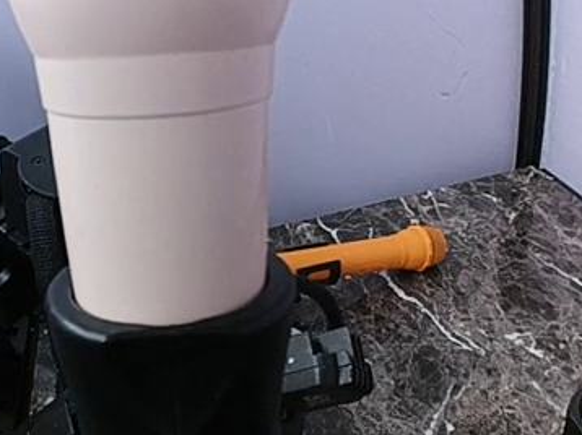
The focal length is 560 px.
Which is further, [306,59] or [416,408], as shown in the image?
[306,59]

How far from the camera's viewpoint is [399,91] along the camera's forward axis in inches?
28.58

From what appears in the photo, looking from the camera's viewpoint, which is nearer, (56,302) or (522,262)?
(56,302)

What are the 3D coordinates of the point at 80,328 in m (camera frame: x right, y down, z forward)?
(-0.031, 0.017, 0.077)

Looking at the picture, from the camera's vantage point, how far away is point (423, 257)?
0.580 meters

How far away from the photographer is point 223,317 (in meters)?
0.083

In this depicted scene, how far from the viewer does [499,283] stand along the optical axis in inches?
22.56

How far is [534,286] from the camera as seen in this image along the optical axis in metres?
0.563

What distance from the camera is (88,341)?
76mm

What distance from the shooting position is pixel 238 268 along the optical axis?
0.083 m

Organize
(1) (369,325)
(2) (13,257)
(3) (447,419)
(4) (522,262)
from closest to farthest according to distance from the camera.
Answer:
(2) (13,257) < (3) (447,419) < (1) (369,325) < (4) (522,262)

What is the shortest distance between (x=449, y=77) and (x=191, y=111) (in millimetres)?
731

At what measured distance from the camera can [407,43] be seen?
0.696 meters

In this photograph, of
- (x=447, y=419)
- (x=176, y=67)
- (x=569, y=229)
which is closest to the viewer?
(x=176, y=67)

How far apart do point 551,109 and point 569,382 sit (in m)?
0.453

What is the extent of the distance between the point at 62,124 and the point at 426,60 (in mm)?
708

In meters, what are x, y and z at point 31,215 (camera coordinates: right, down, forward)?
(-0.113, -0.002, 0.226)

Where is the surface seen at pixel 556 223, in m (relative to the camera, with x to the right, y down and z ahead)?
(0.340, 0.005, 0.657)

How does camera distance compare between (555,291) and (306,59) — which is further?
(306,59)

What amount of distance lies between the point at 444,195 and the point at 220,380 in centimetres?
69.1

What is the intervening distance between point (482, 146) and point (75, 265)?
80.8 centimetres

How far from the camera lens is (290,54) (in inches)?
25.89
